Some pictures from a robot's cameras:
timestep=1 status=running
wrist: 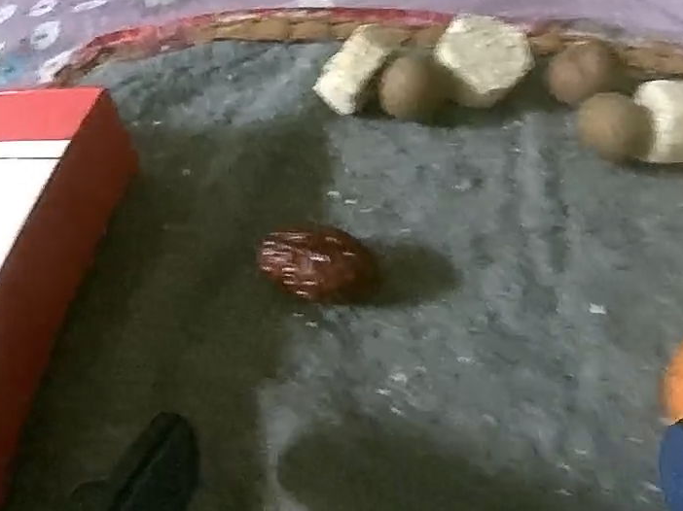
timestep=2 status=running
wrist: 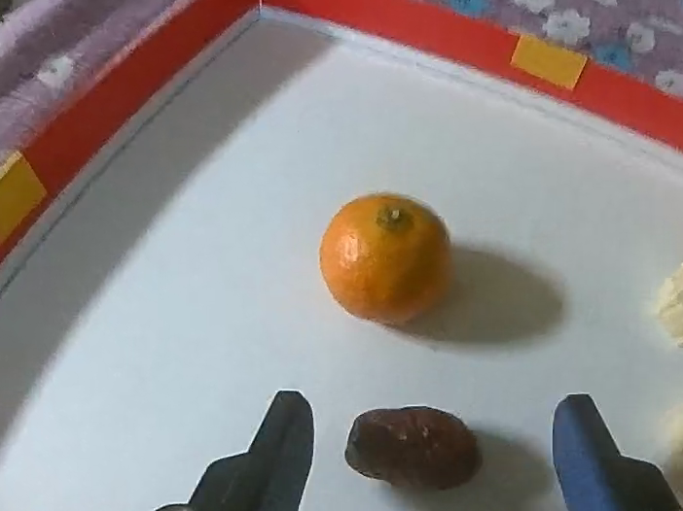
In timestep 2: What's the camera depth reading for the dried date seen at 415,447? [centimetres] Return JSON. {"value_cm": 12.7}
